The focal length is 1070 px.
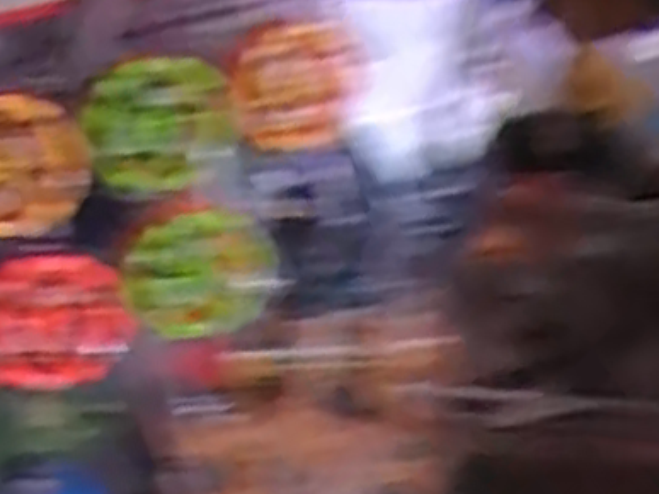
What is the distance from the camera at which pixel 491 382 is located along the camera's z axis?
61.9cm

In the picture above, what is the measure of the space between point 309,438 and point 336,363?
0.117ft

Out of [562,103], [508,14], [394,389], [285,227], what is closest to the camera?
[285,227]

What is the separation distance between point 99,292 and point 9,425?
0.09m

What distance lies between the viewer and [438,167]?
44.1 cm

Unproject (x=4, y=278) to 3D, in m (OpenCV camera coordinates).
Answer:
(-0.099, 0.010, 0.325)

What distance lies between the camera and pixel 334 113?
37.3 cm

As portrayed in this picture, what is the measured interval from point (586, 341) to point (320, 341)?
250mm

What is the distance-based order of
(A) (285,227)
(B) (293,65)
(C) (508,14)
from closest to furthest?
1. (B) (293,65)
2. (A) (285,227)
3. (C) (508,14)

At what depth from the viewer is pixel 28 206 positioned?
0.32 meters

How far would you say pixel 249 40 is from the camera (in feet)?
1.15

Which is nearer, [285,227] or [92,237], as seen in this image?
[92,237]

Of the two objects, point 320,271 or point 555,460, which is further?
point 555,460

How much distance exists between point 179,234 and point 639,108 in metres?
0.32

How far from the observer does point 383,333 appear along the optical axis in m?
0.49

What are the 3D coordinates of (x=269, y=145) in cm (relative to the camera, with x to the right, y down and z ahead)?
(-2.0, -3.4, 35.9)

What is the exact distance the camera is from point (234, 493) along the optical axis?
463 millimetres

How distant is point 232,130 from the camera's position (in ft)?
1.15

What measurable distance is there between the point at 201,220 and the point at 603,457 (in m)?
0.41

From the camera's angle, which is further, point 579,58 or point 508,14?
point 579,58

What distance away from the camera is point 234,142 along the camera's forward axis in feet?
1.16

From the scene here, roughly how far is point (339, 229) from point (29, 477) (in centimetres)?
14.9

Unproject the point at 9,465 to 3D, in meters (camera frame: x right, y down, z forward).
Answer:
(-0.117, 0.080, 0.390)
